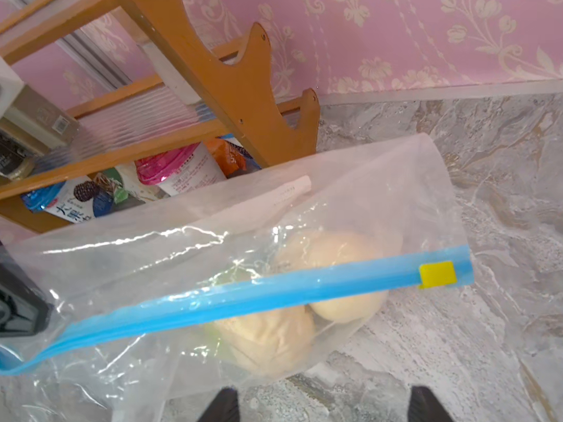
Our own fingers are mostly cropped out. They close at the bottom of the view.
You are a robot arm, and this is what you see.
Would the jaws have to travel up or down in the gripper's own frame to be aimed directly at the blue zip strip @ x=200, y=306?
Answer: down
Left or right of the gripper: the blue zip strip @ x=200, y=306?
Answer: left
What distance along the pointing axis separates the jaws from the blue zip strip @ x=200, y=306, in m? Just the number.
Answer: 0.062
